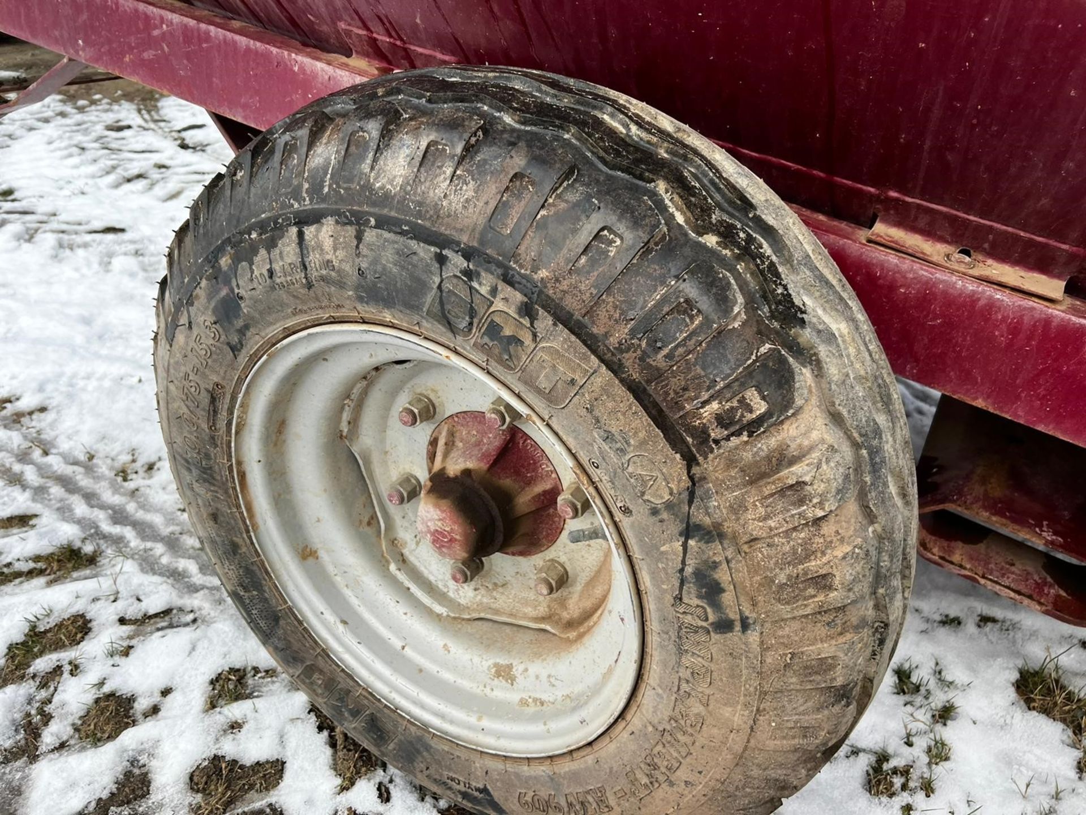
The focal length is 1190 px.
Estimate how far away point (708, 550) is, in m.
1.25
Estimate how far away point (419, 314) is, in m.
1.32
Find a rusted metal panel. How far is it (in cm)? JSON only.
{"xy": [977, 258], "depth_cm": 136.3}
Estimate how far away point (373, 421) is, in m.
1.70
